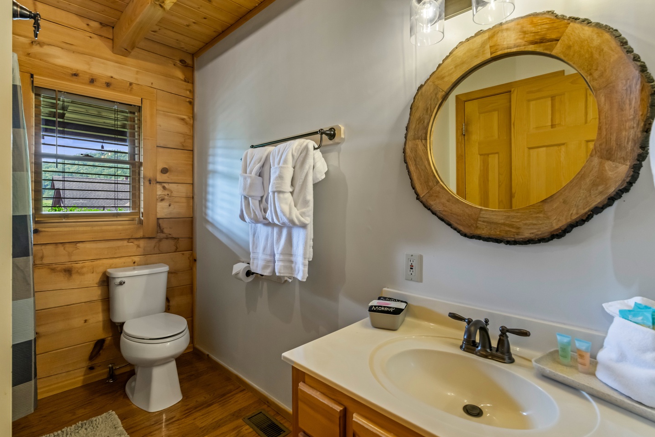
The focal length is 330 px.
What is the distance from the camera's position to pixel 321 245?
1.67 metres

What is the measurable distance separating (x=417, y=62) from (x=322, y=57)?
0.58m

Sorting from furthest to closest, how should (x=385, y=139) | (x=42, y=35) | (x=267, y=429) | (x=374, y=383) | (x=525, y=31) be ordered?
(x=42, y=35) > (x=267, y=429) > (x=385, y=139) > (x=525, y=31) > (x=374, y=383)

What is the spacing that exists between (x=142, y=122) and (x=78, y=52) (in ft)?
1.73

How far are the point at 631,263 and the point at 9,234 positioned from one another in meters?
1.31

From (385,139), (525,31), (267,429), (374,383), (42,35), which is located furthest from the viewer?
(42,35)

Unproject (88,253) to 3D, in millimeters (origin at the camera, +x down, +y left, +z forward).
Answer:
(233, 1585, 2238)

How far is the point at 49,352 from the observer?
6.96ft

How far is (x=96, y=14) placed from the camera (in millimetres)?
2235

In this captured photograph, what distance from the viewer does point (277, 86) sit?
1.92m

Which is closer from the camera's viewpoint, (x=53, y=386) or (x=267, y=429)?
(x=267, y=429)

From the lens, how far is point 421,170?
1220 mm

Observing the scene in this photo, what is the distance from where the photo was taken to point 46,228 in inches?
82.7

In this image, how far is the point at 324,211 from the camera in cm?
166

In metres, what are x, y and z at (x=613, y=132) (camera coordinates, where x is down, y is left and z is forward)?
(-0.22, -0.75, 0.83)

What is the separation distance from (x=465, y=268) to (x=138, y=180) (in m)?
2.33

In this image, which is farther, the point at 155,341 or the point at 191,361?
the point at 191,361

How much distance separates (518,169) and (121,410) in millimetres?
2387

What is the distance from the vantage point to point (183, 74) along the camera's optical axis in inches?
106

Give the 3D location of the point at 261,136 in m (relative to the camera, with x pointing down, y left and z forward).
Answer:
(-0.50, 0.40, 2.03)

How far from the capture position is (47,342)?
6.93 ft

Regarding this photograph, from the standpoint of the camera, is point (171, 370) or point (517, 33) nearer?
point (517, 33)

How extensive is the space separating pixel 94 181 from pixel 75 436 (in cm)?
150
